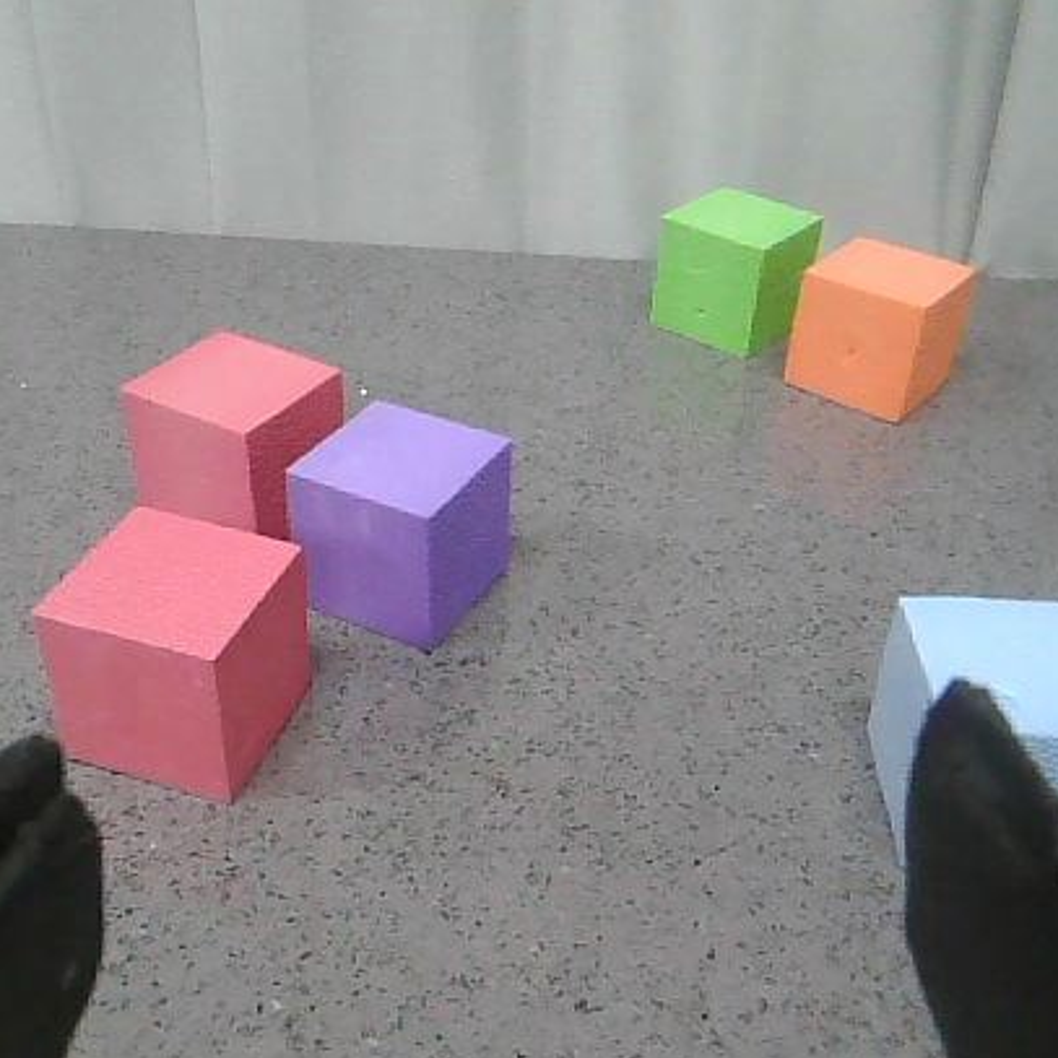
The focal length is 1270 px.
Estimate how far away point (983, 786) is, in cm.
9.6
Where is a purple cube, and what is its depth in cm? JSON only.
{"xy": [404, 497], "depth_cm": 43.4}
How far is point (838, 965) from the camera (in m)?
0.360
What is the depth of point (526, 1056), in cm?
33.4
